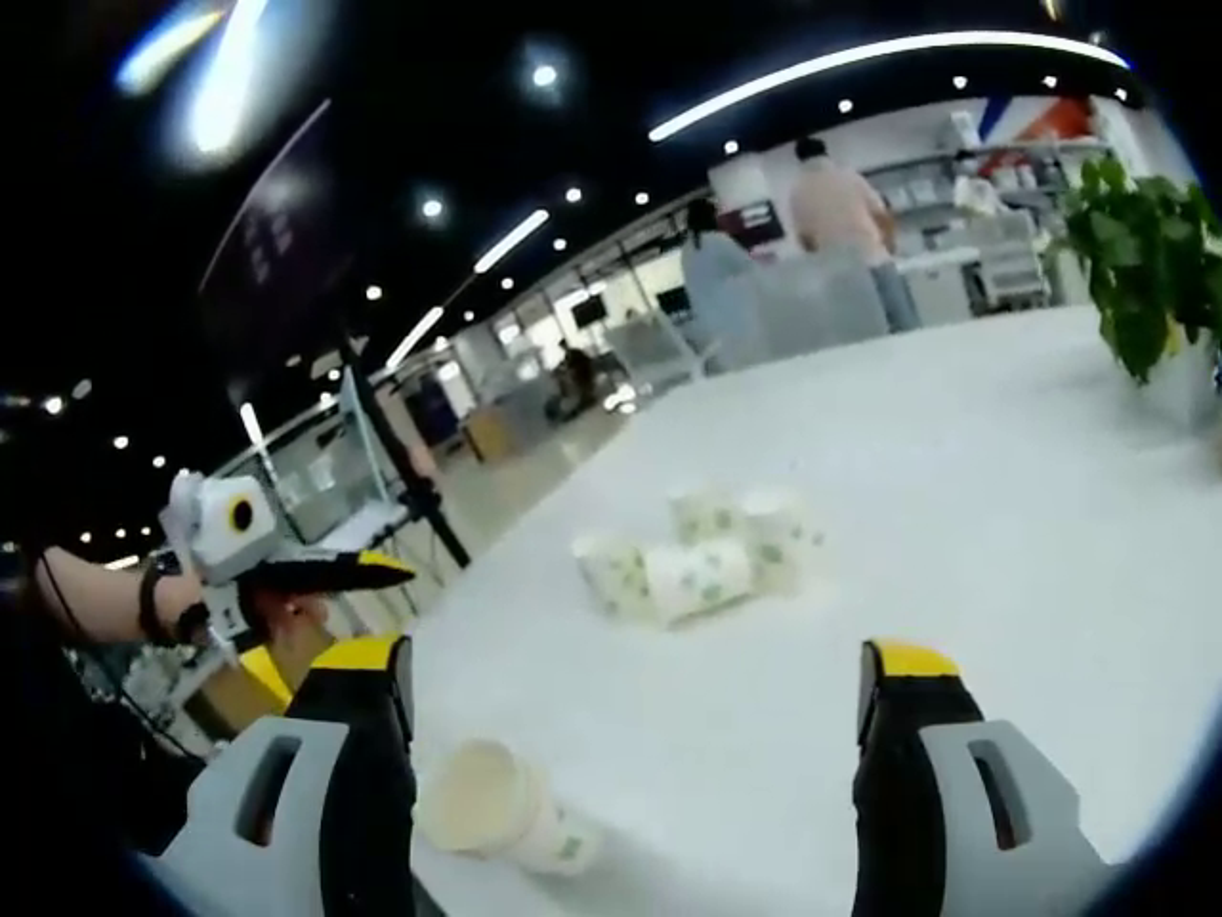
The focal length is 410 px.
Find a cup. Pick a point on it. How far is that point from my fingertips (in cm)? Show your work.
Where the fingertips would meet: pixel (666, 631), depth ≈ 12.8 cm
Cup: pixel (694, 577), depth ≈ 31.7 cm
Ahead = object depth − fingertip depth = 31.7 − 12.8 = 18.9 cm
Right of the fingertips ≈ 3.9 cm
Down from the fingertips ≈ 3.5 cm
Total distance = √(ahead² + right² + down²) = √(18.9² + 3.9² + 3.5²) = 19.6 cm
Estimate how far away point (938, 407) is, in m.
0.45
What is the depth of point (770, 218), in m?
2.52
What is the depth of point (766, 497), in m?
0.31
